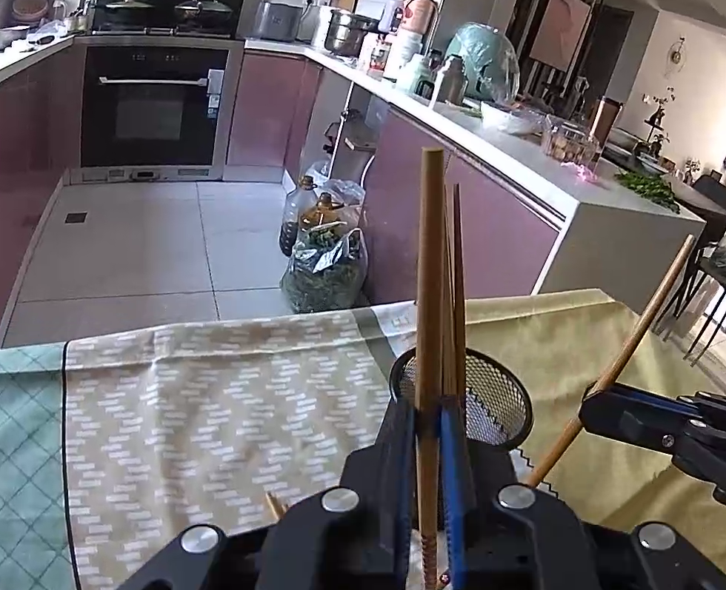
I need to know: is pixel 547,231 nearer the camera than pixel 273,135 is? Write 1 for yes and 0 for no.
1

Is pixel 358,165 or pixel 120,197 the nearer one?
pixel 358,165

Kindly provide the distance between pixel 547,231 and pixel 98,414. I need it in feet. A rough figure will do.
3 ft

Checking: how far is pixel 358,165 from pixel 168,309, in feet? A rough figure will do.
3 ft

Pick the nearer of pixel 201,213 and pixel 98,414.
pixel 98,414

